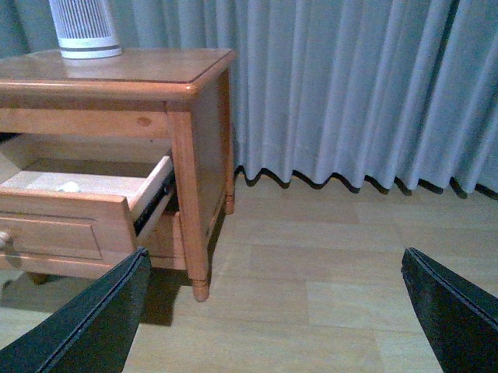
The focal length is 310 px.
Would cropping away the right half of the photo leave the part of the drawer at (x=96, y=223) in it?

Yes.

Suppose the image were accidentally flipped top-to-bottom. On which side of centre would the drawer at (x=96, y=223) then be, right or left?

Left.

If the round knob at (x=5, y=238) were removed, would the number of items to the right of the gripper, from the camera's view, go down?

No.

